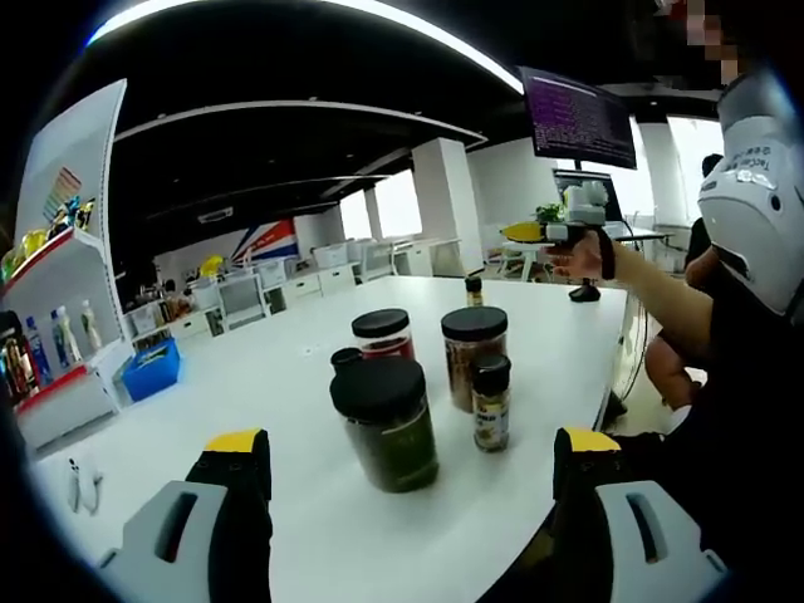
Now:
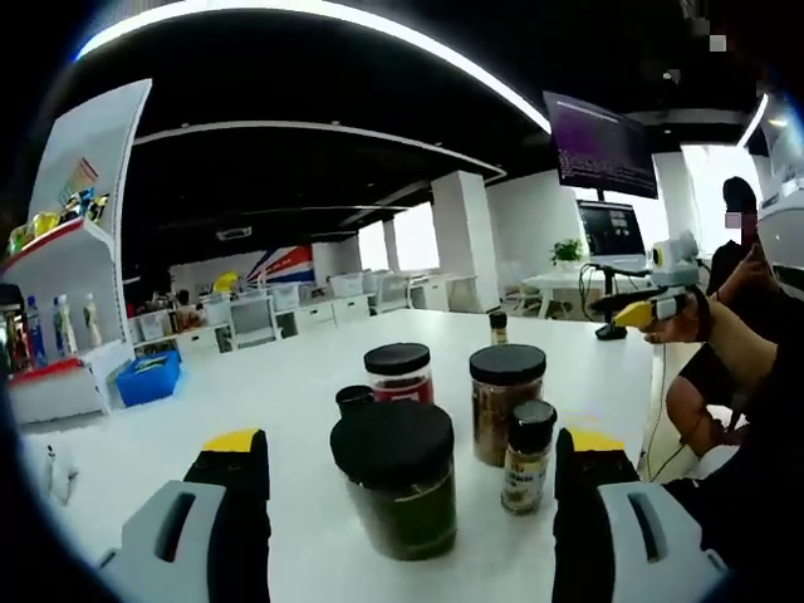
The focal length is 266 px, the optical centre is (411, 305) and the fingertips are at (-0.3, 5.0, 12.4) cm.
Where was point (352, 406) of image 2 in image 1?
[345, 365]
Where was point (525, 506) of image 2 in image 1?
[494, 444]
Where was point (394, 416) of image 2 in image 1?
[379, 368]
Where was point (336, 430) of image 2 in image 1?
[333, 383]
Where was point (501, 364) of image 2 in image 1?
[468, 324]
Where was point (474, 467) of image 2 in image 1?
[452, 414]
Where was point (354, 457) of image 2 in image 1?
[349, 401]
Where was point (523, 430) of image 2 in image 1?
[483, 376]
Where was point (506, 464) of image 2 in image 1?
[474, 407]
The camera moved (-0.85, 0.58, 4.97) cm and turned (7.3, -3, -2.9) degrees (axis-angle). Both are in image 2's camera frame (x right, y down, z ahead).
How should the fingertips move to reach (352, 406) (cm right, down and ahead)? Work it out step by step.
Same point in image 1: (345, 365)
Lens distortion: small
Without the rotation = (345, 365) rotated by (-7.3, 3, 2.9) degrees = (354, 398)
Parallax in y = 398 - 406 = -8 px, too small to triangulate
Depth ~ 24.1 cm
Right of the camera ~ -5.8 cm
Down from the camera ~ 9.8 cm
Offset = (right, down, depth) - fingertips = (-5.8, 9.8, 24.1) - (-0.3, 5.0, 12.4) = (-5.5, 4.8, 11.7) cm
Would closing now pinch that exact spot? no
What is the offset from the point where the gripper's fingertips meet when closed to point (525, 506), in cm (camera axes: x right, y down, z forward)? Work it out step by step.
Same point in image 1: (494, 444)
Lens distortion: too large to triangulate
Depth ~ 17.0 cm
Right of the camera ~ 10.2 cm
Down from the camera ~ 17.9 cm
Offset = (right, down, depth) - fingertips = (10.2, 17.9, 17.0) - (-0.3, 5.0, 12.4) = (10.5, 12.9, 4.6) cm
Would closing now pinch that exact spot? no
